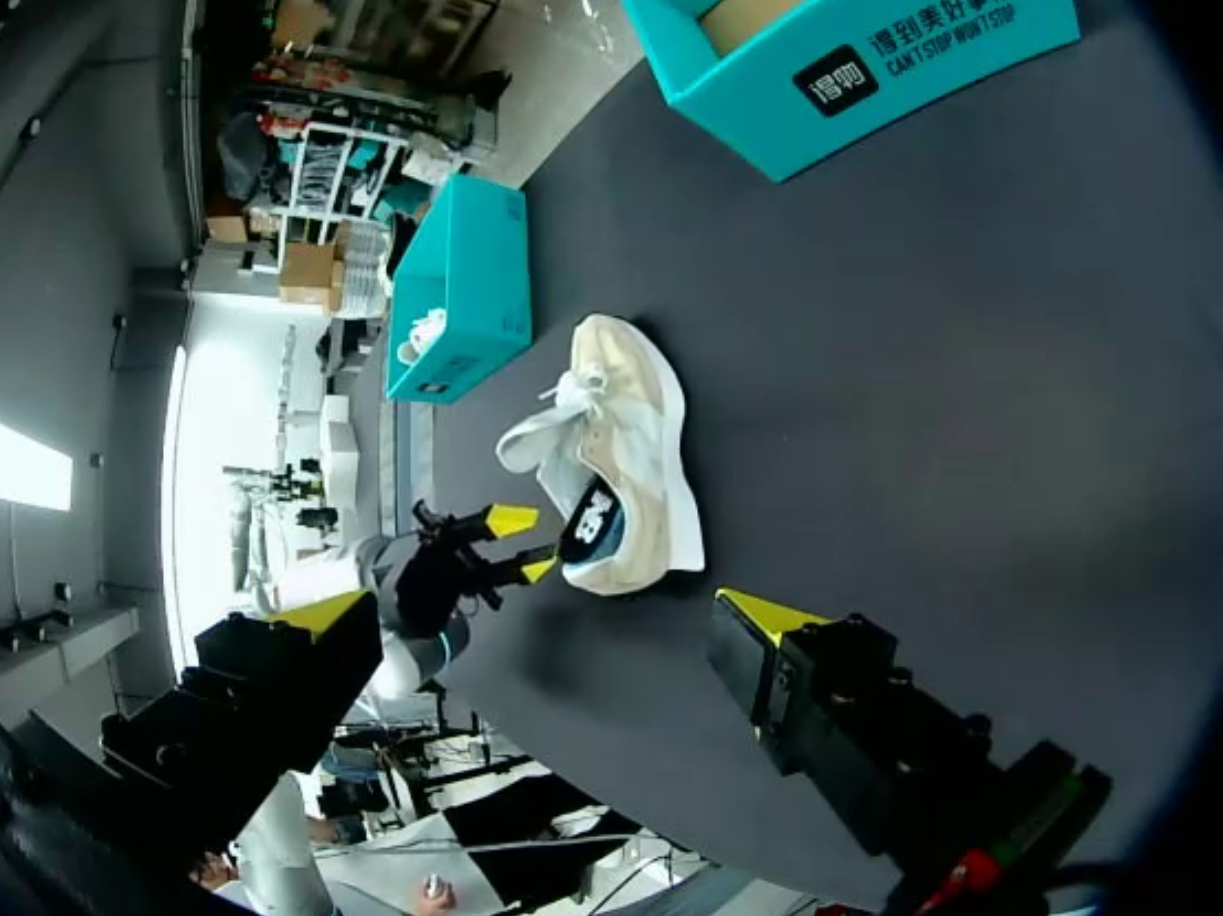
(1) What is the length of the blue-logoed tongue seen at <592, 535> at its widest or tallest, whichever is longer in m?
Solution: around 0.067 metres
(2) Find the true width of the blue-logoed tongue seen at <592, 535>. (in m)
Solution: around 0.048 metres
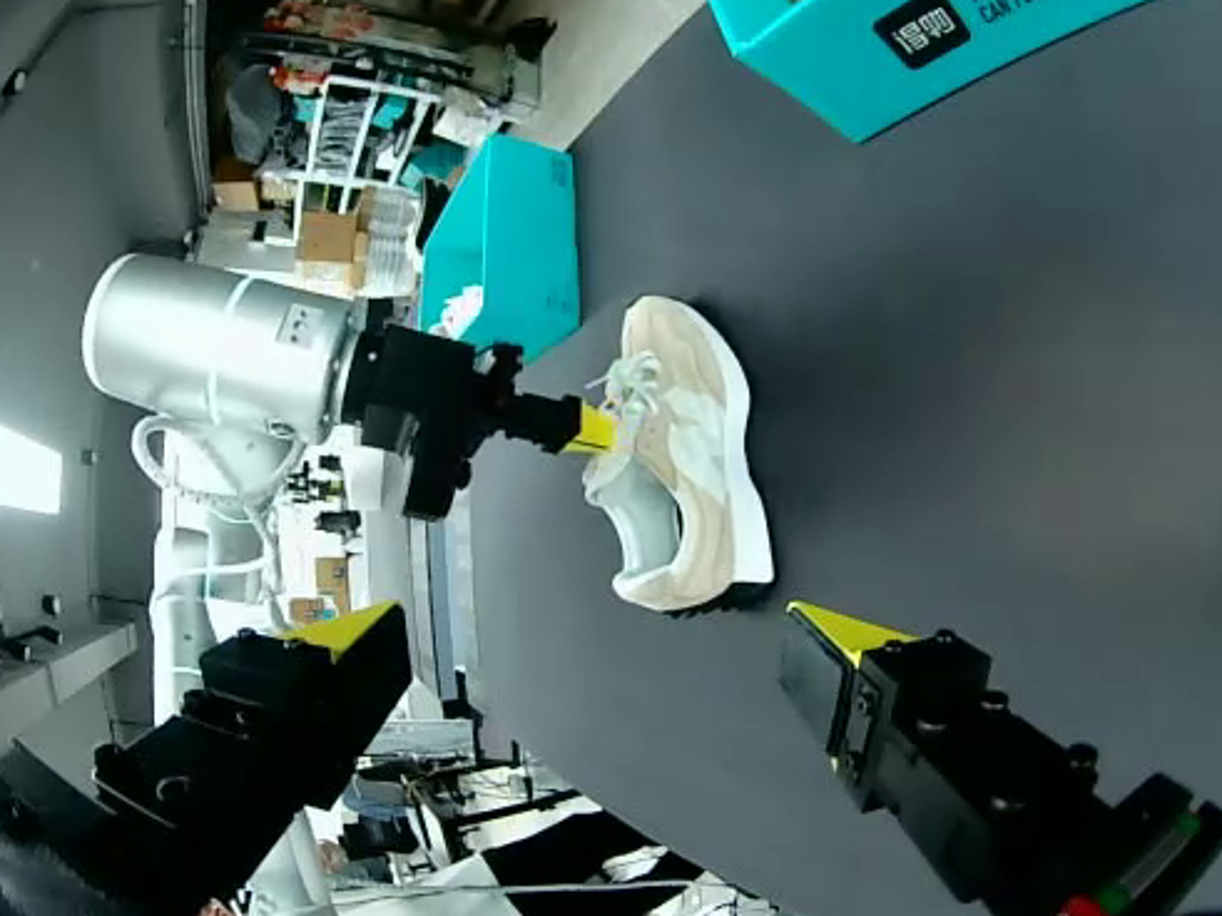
(3) Find the true width of the shoe seen at <675, 491>. (in m)
Solution: around 0.122 metres
